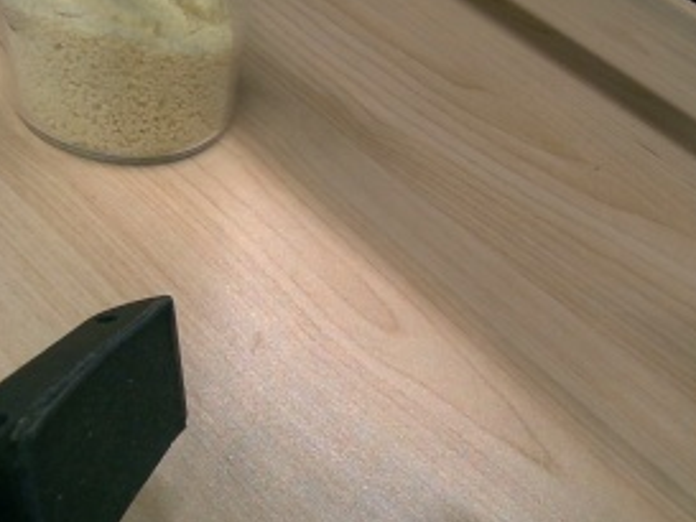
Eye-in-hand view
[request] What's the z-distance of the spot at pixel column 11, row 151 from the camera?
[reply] 146 millimeters
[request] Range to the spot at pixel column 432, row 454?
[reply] 119 millimeters
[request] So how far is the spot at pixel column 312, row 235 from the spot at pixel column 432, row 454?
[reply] 66 millimeters
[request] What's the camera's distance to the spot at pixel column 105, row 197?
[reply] 144 millimeters
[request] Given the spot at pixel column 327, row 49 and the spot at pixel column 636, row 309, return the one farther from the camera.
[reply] the spot at pixel column 327, row 49
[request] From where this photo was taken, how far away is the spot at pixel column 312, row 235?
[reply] 153 millimeters
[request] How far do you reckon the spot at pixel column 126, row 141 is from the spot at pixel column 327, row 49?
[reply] 103 millimeters
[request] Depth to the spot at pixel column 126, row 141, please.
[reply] 146 millimeters
